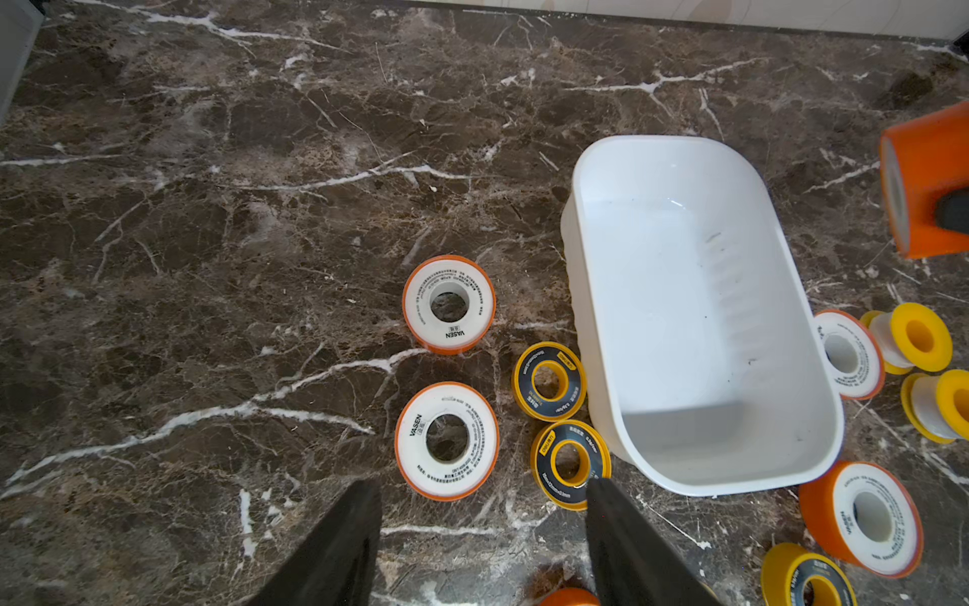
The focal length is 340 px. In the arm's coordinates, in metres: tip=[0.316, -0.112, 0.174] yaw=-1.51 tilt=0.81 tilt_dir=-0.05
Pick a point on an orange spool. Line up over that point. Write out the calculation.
Orange spool: pixel (859, 512)
Going straight down, the gripper lands at: (456, 455)
Error right in the picture ~ 0.313 m
Error up in the picture ~ -0.043 m
Picture right, in the arm's axes = (cos(yaw), sin(yaw)) = (cos(-1.51), sin(-1.51)) = (0.061, -0.998)
Picture up, in the arm's axes = (-sin(yaw), cos(yaw)) = (0.998, 0.061)
Move = error right * picture right + error up * picture up = 0.313 * (0.061, -0.998) + (-0.043) * (0.998, 0.061) = (-0.024, -0.315) m
New position = tip + move = (0.316, -0.112) + (-0.024, -0.315) = (0.292, -0.427) m
Distance to move = sqrt((-0.024)**2 + (-0.315)**2) = 0.316 m
Lined up before the move (within 0.02 m)? 0.316 >= 0.02, so no
